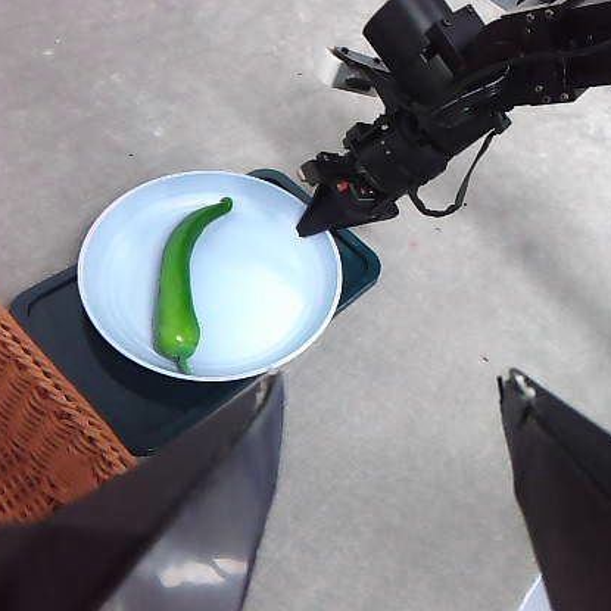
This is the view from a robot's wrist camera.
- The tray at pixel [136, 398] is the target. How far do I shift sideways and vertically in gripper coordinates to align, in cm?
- Shift 18.7 centimeters to the left and 19.1 centimeters down.
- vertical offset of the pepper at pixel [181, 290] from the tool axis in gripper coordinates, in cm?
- Go 13.7 centimeters down.
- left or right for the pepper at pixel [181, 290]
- The pepper at pixel [181, 290]? left.
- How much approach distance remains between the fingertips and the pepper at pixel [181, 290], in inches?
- 15.0 inches from the fingertips.
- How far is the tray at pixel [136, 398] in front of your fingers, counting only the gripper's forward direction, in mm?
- That'd be 310 millimeters.
